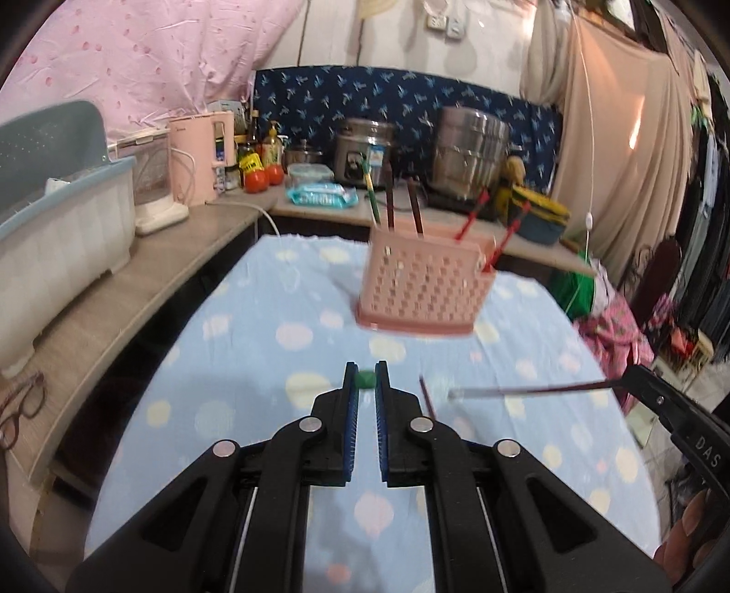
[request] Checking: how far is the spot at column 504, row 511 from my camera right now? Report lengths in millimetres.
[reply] 44
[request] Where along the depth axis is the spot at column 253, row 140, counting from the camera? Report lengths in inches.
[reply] 38.0
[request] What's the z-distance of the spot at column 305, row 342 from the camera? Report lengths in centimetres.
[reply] 35.0
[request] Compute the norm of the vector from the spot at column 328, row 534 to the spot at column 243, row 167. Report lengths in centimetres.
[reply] 110.1
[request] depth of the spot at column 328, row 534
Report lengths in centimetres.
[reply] 17.0
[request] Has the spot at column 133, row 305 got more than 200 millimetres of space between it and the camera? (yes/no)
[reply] yes
